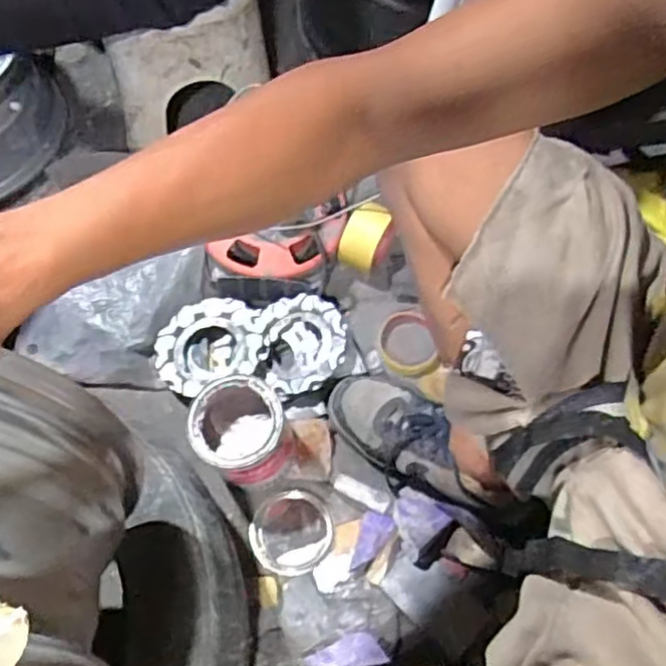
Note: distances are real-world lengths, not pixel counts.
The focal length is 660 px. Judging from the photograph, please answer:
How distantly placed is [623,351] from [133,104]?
750 millimetres

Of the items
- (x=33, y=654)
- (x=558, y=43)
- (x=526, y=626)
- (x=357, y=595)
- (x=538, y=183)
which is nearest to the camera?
(x=558, y=43)

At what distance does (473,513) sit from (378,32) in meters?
0.643

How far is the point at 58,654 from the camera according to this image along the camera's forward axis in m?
0.375

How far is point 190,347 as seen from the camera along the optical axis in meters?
0.867

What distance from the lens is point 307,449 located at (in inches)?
32.45

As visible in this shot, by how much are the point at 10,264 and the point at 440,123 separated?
0.239 meters

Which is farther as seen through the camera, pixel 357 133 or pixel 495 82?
pixel 357 133

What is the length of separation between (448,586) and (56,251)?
1.940 ft

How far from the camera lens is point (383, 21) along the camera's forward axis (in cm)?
90.1

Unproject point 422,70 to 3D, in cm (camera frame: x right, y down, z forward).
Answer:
(4.8, -14.0, 35.3)

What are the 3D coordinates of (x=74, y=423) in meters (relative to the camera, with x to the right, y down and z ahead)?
(-0.180, 0.063, 0.462)

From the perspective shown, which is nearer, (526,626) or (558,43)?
(558,43)

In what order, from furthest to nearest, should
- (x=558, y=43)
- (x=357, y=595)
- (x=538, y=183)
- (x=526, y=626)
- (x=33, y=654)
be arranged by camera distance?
(x=357, y=595) > (x=538, y=183) > (x=526, y=626) > (x=33, y=654) > (x=558, y=43)

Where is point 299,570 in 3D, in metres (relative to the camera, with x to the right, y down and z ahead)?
(-0.038, 0.272, 0.759)

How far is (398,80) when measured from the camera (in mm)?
364

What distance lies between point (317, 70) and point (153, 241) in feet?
0.461

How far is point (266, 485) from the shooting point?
0.803m

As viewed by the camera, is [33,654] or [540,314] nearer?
[33,654]

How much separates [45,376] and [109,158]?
0.522 m

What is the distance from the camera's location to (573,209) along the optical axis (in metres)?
0.544

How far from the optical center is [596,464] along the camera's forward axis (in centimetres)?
46.1

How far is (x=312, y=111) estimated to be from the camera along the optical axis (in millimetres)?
379
